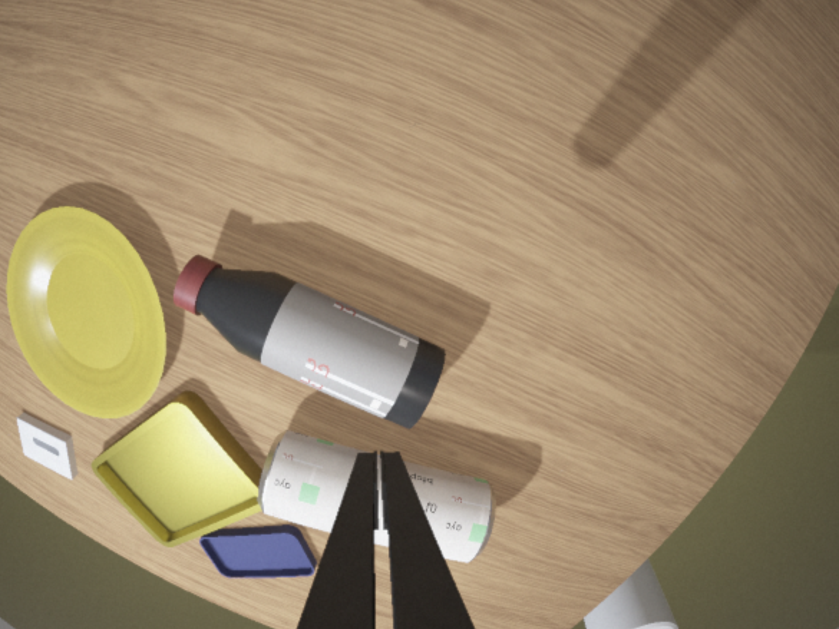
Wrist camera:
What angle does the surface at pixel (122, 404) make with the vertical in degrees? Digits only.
70
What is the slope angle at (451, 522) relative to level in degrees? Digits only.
34
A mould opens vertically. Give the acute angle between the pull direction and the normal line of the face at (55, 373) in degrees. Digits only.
21
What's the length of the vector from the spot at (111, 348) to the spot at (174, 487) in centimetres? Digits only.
11.4
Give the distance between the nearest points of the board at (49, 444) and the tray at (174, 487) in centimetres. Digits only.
3.3
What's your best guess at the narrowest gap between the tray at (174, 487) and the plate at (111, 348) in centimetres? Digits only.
0.9
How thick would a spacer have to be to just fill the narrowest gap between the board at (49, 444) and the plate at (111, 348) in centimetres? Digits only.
5.0
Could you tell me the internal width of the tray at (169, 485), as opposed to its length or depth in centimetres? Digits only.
8.3
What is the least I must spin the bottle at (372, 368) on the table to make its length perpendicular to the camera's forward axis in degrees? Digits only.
26
